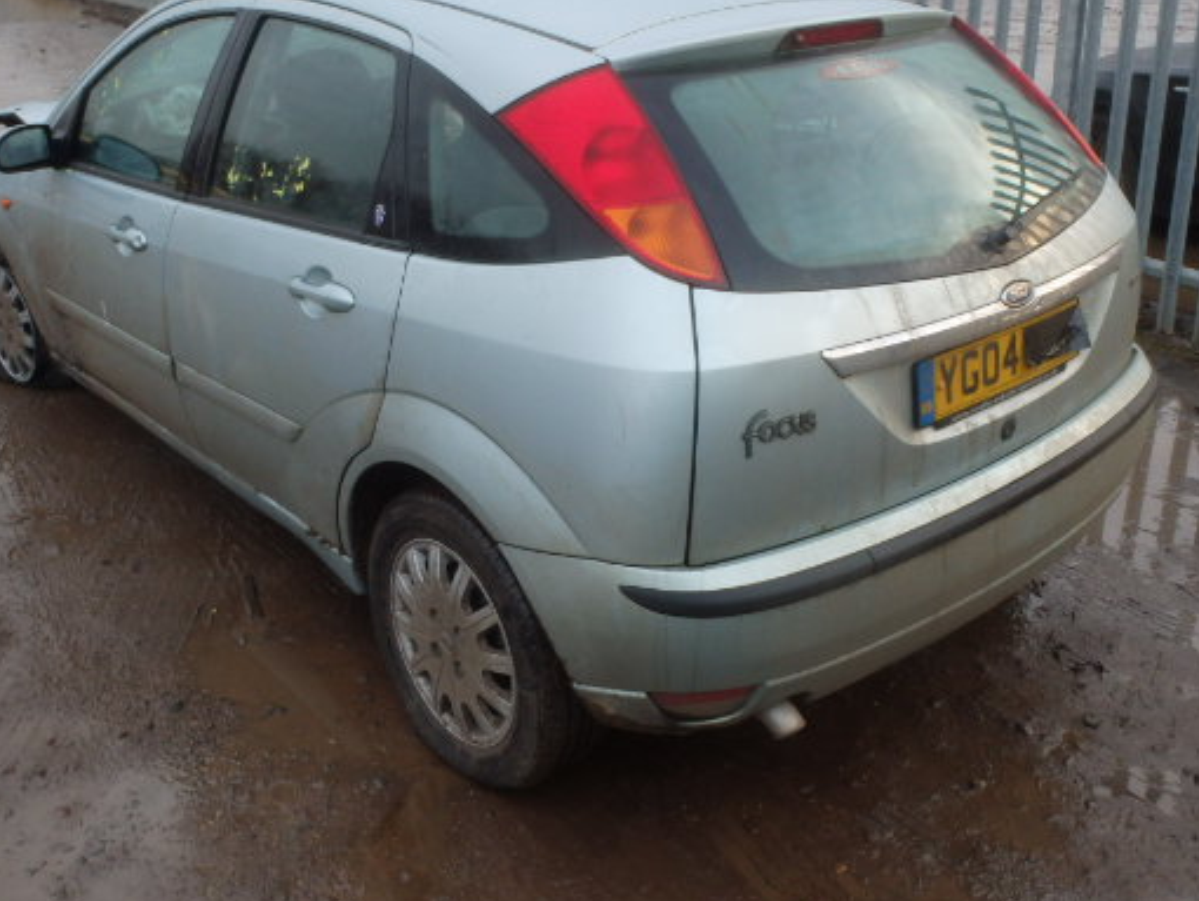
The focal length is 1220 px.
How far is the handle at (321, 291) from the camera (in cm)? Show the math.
Opposite edges: (297, 276), (352, 311)
Real size ≈ 12.5 cm
Apparent size = √((352 - 297)² + (311 - 276)²) = 65 px
Distance = focal length × real size / apparent size = 1220 × 12.5 / 65 = 234.6 cm
